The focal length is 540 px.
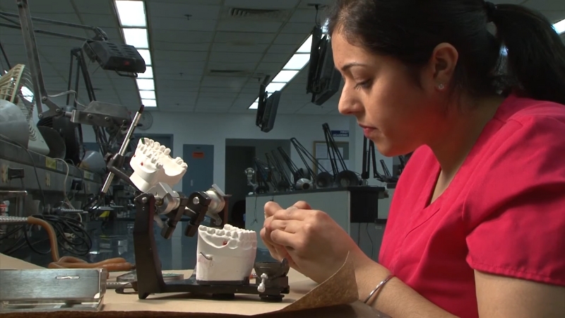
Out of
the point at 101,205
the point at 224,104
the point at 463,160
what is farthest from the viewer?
the point at 224,104

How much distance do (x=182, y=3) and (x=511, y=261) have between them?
551 centimetres

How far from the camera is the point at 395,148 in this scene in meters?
0.72

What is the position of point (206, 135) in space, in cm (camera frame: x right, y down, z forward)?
(-179, -56, 1279)

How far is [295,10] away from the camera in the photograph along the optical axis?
581cm

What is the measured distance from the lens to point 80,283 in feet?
1.47

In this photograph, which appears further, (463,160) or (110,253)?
(110,253)

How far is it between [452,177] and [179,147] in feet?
40.2

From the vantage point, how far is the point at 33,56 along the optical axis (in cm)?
135

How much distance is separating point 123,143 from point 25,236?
1.17m

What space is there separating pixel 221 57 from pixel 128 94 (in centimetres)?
318

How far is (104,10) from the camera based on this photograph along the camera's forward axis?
5695 mm

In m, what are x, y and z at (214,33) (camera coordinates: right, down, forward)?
(-0.83, -1.52, 6.59)

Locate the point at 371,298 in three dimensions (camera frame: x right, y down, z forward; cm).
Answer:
(10, 16, 62)

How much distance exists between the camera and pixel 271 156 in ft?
44.1

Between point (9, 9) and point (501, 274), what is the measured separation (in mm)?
6025

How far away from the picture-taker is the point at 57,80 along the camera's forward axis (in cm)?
895

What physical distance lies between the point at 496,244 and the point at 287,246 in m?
0.26

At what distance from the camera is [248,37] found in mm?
6742

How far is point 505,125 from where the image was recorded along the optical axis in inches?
24.6

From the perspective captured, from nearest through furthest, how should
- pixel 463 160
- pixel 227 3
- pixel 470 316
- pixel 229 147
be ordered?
1. pixel 470 316
2. pixel 463 160
3. pixel 227 3
4. pixel 229 147

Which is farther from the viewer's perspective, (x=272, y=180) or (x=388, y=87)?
(x=272, y=180)
